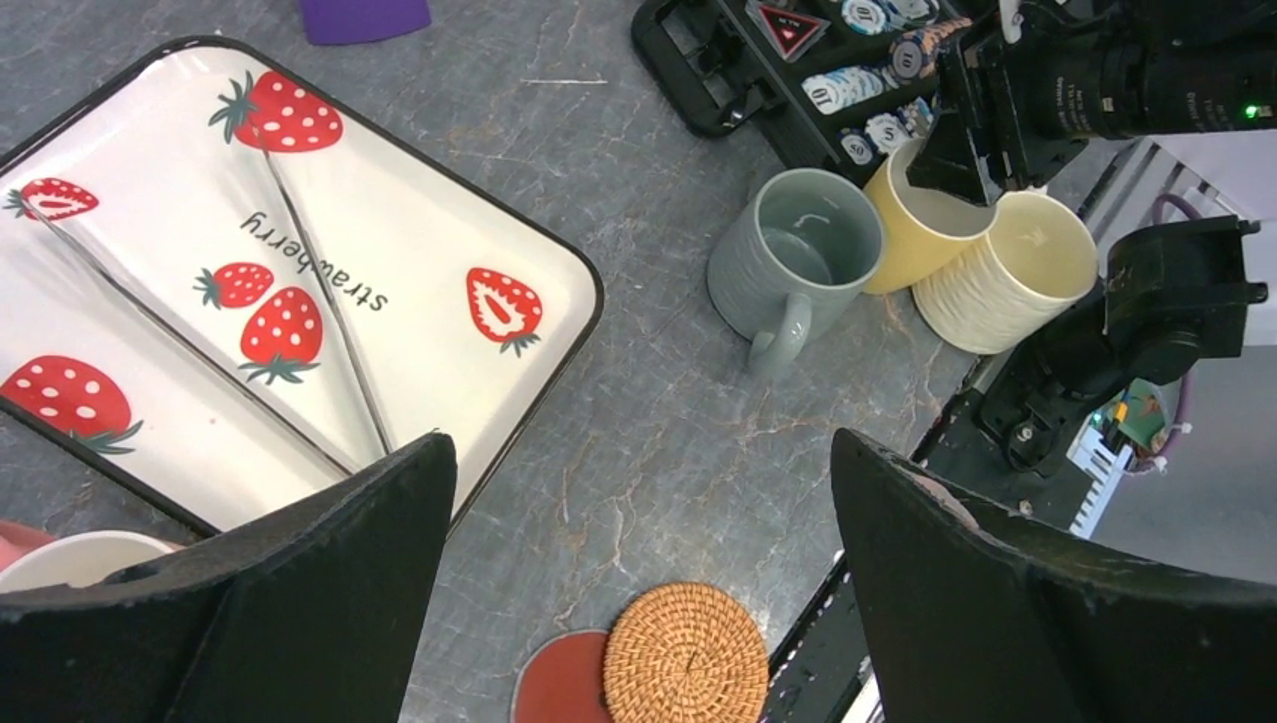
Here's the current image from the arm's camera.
Q: Please work out how wide the grey-green mug is. Tell me briefly.
A: About 4.9 inches, judging by the image.
Q: Which one is deeper in the image, the brown wooden coaster at (x=684, y=663) or the grey-green mug? Tell me briefly.
A: The grey-green mug.
